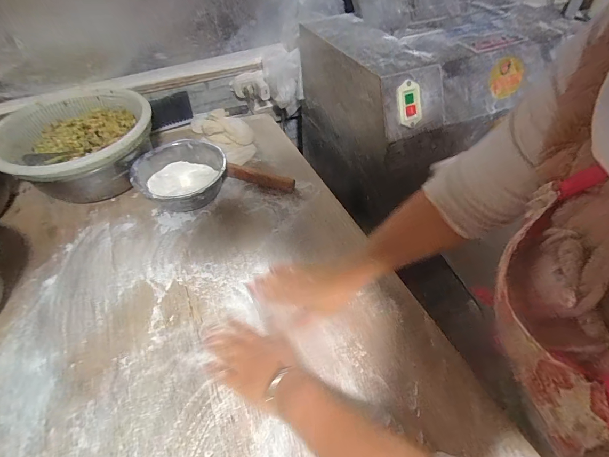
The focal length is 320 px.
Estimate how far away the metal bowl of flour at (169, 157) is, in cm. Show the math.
Edges: (129, 175), (226, 175)
Actual span: about 20.5 cm
Span in pixels = 226 - 129 = 97 px
Distance = focal length * actual span / span in pixels = 320 * 20.5 / 97 = 67.6 cm
